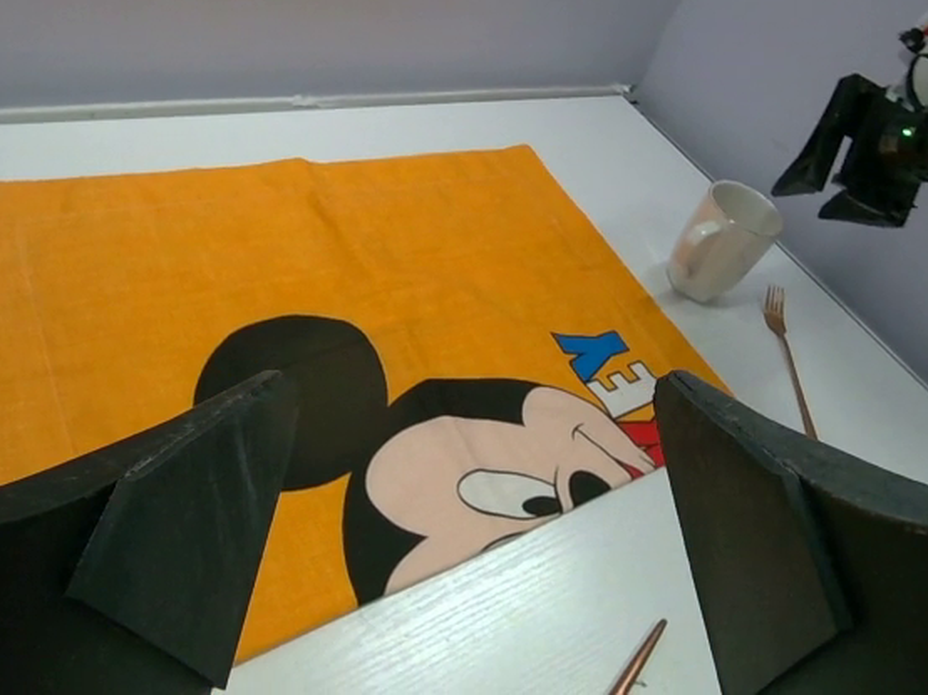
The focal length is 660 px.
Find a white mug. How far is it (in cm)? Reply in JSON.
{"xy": [736, 225], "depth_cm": 62.4}
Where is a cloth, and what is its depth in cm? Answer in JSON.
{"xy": [474, 350], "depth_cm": 55.4}
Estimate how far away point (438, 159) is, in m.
0.723
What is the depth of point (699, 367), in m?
0.635
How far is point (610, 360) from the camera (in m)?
0.603
